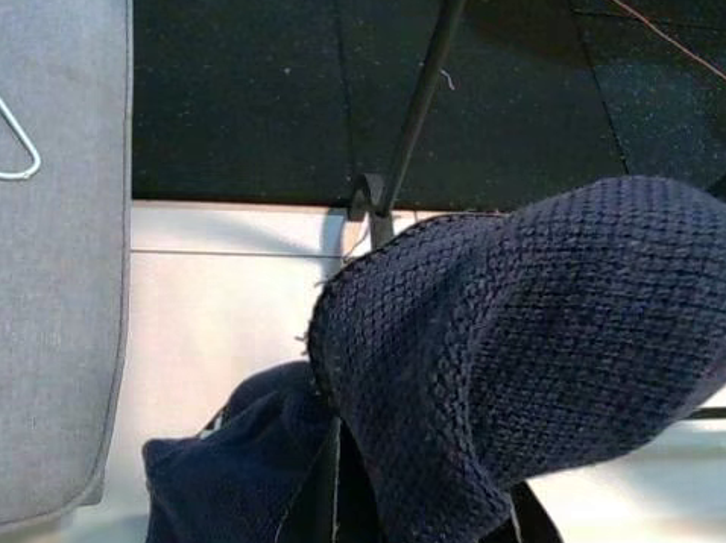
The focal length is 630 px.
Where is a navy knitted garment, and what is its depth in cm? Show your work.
Location: (492, 351)
Opposite edges: (362, 448), (716, 200)
Span in pixels = √((716 - 362)² + (448 - 200)²) = 432 px
Actual span ≈ 4.6 cm
Depth = focal length · actual span / span in pixels = 630 · 4.6 / 432 = 6.7 cm
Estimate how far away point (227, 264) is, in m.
0.835
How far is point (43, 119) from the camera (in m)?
0.441
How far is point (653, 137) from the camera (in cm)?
107.8
